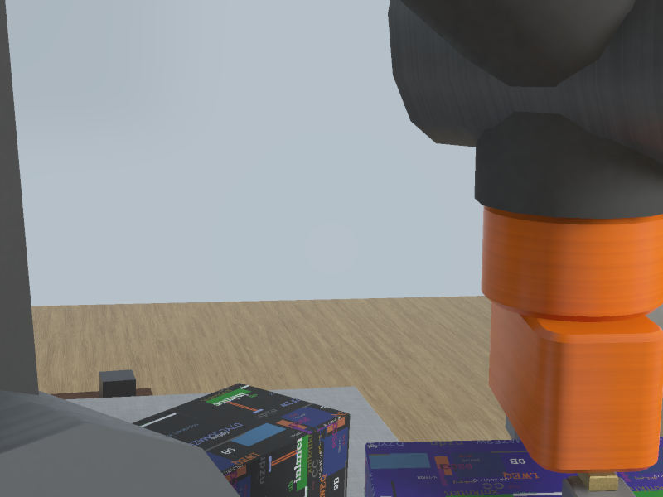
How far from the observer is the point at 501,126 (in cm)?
36.9

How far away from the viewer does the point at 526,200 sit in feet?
1.196

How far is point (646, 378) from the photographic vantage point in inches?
14.08

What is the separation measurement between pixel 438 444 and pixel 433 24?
0.199 metres

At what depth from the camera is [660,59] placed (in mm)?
317

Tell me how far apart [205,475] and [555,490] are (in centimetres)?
28.9

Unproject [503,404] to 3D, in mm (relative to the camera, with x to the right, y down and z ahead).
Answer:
(73, 67, 421)

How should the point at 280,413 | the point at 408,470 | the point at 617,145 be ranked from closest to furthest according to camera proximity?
the point at 617,145
the point at 408,470
the point at 280,413

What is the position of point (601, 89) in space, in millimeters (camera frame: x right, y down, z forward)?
(91, -53, 333)

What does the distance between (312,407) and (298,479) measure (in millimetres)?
60

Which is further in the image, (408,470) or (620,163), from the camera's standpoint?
(408,470)

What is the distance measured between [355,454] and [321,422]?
0.114m

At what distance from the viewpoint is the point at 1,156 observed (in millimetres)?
137

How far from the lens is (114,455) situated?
129 millimetres

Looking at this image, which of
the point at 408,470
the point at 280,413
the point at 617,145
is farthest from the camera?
the point at 280,413

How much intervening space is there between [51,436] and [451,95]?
0.906 feet

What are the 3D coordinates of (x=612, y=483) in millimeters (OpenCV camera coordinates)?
(104, 86, 364)

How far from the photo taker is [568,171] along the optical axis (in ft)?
1.163

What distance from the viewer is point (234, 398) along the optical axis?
659mm

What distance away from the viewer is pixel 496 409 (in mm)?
3600

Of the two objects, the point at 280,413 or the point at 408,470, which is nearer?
the point at 408,470

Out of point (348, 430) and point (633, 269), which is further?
point (348, 430)

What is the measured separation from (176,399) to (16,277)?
69.9cm
